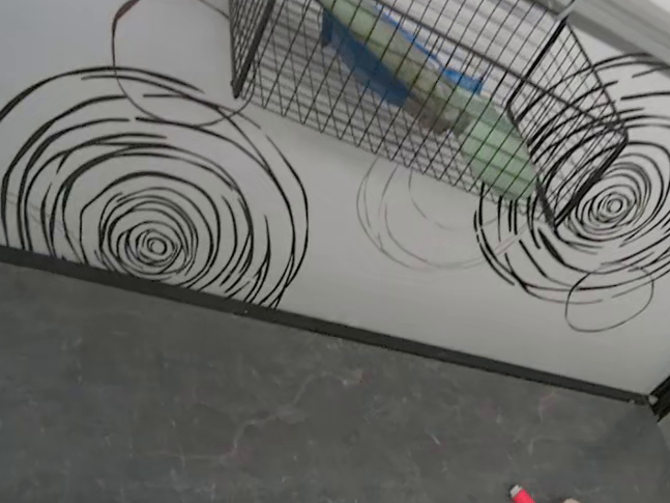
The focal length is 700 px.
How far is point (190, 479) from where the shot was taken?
1.933 ft

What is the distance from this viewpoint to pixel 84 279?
28.74 inches

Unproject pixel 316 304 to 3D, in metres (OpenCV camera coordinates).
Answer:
(-0.018, 0.063, 0.820)

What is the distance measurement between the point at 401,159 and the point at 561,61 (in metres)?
0.176

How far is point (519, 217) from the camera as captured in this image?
2.544 ft

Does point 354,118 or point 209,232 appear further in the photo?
point 209,232

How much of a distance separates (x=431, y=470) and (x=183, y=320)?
11.45 inches

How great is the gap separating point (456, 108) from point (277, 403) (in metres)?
0.346

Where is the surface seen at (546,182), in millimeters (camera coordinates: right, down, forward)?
(234, -67, 751)

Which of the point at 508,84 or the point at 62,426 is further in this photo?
the point at 508,84

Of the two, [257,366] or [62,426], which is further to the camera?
[257,366]

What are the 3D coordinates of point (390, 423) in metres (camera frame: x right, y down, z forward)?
(0.063, 0.176, 0.729)

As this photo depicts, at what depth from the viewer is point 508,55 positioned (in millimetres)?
607

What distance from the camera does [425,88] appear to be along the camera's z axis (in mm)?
444

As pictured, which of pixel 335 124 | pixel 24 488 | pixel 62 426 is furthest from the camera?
pixel 335 124

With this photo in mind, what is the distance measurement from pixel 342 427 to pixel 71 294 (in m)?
0.282

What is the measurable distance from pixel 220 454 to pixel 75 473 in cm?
12.0

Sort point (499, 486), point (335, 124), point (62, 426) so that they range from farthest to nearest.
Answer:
point (499, 486) > point (335, 124) > point (62, 426)

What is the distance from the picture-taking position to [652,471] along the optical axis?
0.865 metres

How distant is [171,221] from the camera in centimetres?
73.1

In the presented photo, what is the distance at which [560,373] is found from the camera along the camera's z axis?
0.946 meters

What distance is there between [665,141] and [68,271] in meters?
0.630

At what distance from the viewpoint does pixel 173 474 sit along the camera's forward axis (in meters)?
0.588
